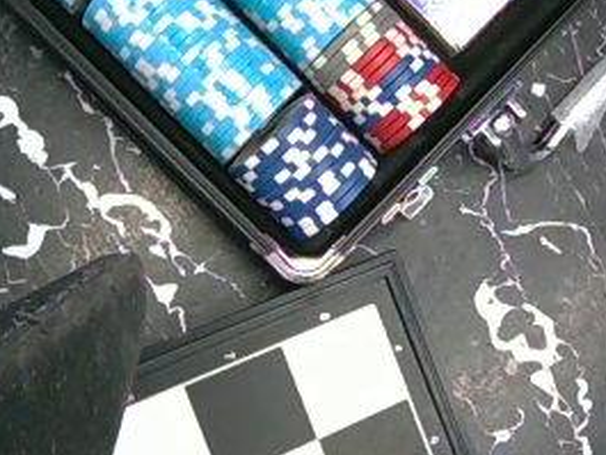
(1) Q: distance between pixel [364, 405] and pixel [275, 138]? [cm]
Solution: 10.0
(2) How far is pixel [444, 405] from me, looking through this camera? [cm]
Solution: 32.6
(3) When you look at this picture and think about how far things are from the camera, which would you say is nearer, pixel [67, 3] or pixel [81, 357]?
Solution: pixel [81, 357]
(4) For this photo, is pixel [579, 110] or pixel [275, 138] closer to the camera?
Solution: pixel [275, 138]
